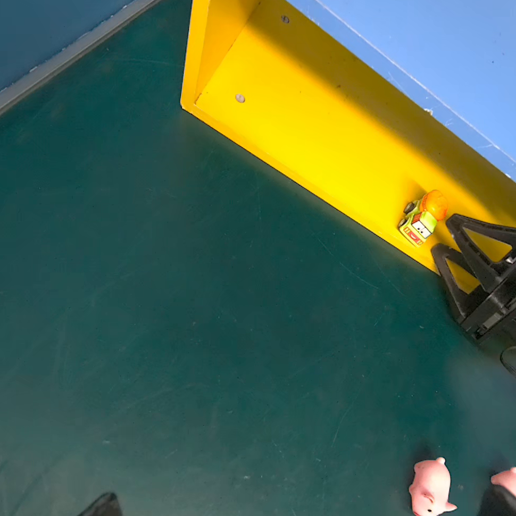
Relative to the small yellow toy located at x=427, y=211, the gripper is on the left.
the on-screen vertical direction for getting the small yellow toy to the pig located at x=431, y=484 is down
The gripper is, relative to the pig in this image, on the left.
